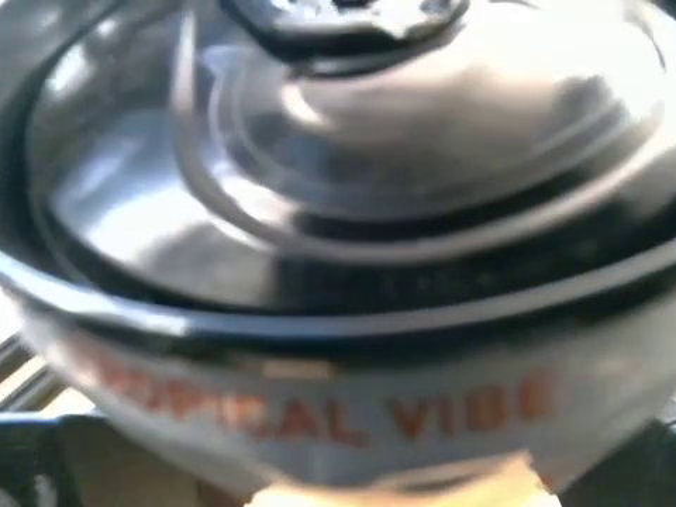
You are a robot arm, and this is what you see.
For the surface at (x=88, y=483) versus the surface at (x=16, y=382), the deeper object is the surface at (x=16, y=382).
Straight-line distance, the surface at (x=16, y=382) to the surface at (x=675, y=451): 45.6 centimetres.
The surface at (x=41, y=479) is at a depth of 3.9 centimetres.
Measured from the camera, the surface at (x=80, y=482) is 3.8 centimetres away.
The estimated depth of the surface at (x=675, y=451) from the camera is 5.4 centimetres.
